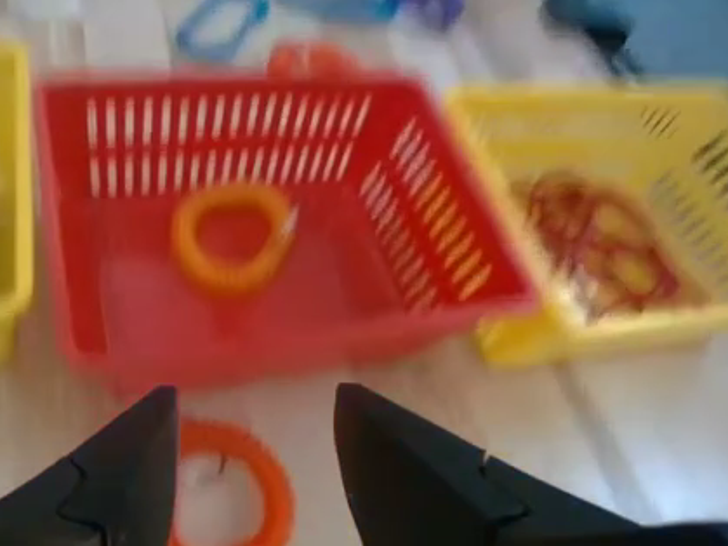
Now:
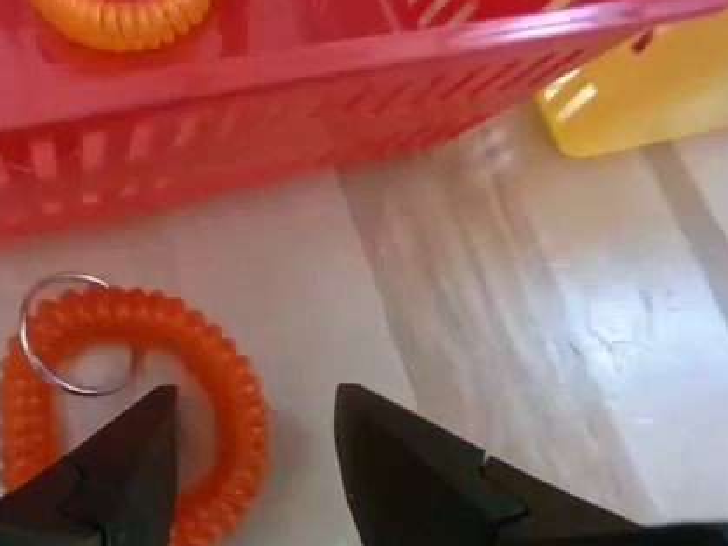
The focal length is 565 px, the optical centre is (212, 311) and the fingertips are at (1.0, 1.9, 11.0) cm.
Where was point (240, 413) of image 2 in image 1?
[279, 499]
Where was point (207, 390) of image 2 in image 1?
[262, 485]
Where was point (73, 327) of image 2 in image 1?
[191, 442]
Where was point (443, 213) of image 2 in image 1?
[414, 396]
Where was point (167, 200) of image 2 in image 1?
[248, 375]
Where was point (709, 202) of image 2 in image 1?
[594, 398]
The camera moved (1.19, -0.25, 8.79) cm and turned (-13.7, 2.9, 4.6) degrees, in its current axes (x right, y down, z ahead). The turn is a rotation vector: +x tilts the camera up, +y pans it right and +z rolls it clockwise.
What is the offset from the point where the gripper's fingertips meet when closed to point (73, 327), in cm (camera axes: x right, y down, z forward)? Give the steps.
Same point in image 1: (191, 442)
Lens distortion: small
Corrected for the turn = (191, 442) rotated by (13.7, -2.9, -4.6) degrees = (168, 307)
Parallax in x = 168 - 73 = 95 px
Pixels from centre = 168 - 212 = -44 px
Depth = (focal length × move right - pixels from centre × move ahead) / parallax = (565 × 1.19 - (-44) × 8.79) / 95 = (672.35 - (-386.76)) / 95 = 1059.11 / 95 = 11.1 cm
Right of the camera = (x - centre x) × depth / focal length = (73 - 212) × 11.1 / 565 = -2.7 cm
Down from the camera = (y - centre y) × depth / focal length = (327 - 311) × 11.1 / 565 = 0.3 cm
From the fingertips = (right, down, depth) - fingertips = (-2.7, 0.3, 11.1) - (1.0, 1.9, 11.0) = (-3.7, -1.6, 0.1) cm
Between the fingers? maybe
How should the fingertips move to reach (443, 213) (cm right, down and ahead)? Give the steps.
Same point in image 1: (414, 396)
Lens distortion: small
Corrected for the turn = (414, 396) rotated by (13.7, -2.9, -4.6) degrees = (382, 245)
Parallax in x = 382 - 443 = -61 px
Pixels from centre = 382 - 212 = 170 px
Depth = (focal length × move right - pixels from centre × move ahead) / parallax = (565 × 1.19 - 170 × 8.79) / (-61) = (672.35 - 1494.3) / (-61) = -821.95 / (-61) = 13.5 cm
Right of the camera = (x - centre x) × depth / focal length = (443 - 212) × 13.5 / 565 = 5.5 cm
Down from the camera = (y - centre y) × depth / focal length = (213 - 311) × 13.5 / 565 = -2.3 cm
From the fingertips = (right, down, depth) - fingertips = (5.5, -2.3, 13.5) - (1.0, 1.9, 11.0) = (4.5, -4.2, 2.5) cm
Between the fingers? no
